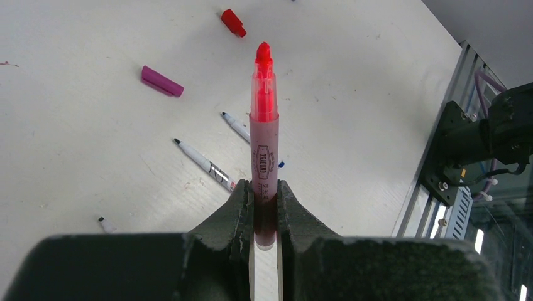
The pinkish-red pen width (centimetres)? Format: JSON Answer: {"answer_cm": 1.0}
